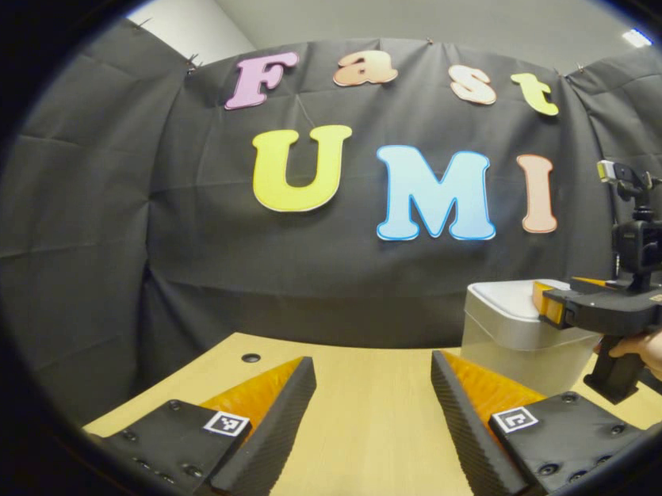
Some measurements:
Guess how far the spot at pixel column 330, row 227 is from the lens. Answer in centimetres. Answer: 77.3
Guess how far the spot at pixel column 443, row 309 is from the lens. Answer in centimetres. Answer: 72.9
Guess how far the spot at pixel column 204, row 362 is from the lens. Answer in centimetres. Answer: 64.6
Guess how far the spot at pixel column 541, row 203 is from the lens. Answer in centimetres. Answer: 62.2
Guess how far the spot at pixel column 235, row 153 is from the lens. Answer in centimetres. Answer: 82.9
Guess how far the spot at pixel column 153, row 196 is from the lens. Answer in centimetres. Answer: 88.7
